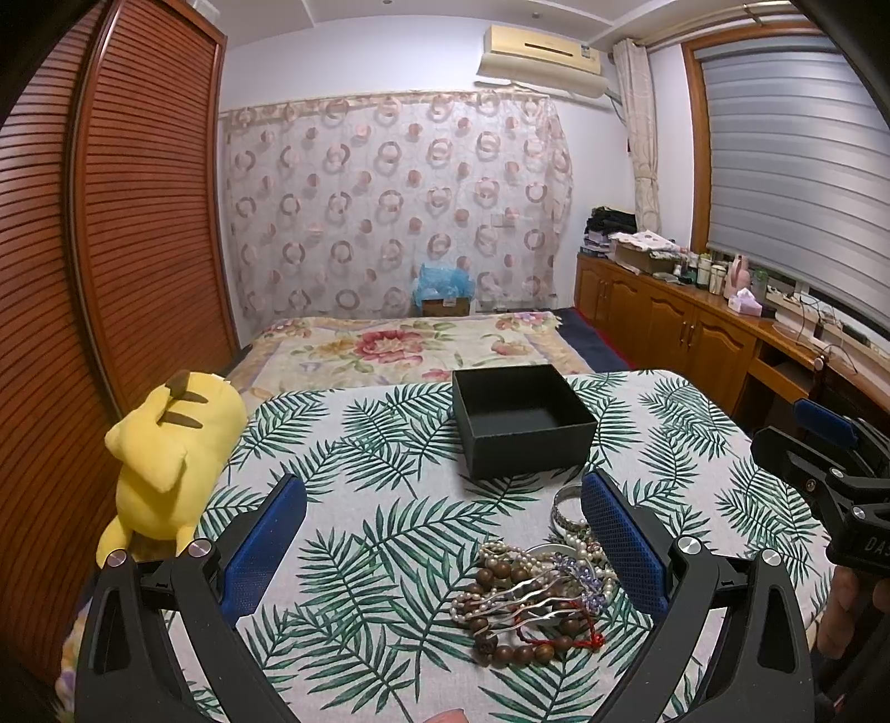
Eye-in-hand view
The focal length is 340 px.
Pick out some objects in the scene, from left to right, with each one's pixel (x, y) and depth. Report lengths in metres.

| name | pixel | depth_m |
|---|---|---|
| floral bedspread | [319, 353] | 1.228 |
| patterned curtain | [335, 207] | 1.863 |
| floral bedspread | [353, 622] | 0.194 |
| blue plastic bag | [437, 283] | 2.140 |
| cardboard box | [459, 306] | 2.054 |
| black box | [510, 420] | 0.406 |
| silver bangle | [572, 491] | 0.301 |
| cardboard box | [624, 254] | 1.722 |
| wooden cabinet | [626, 298] | 1.755 |
| wooden cabinet | [666, 322] | 1.447 |
| wooden cabinet | [720, 353] | 1.110 |

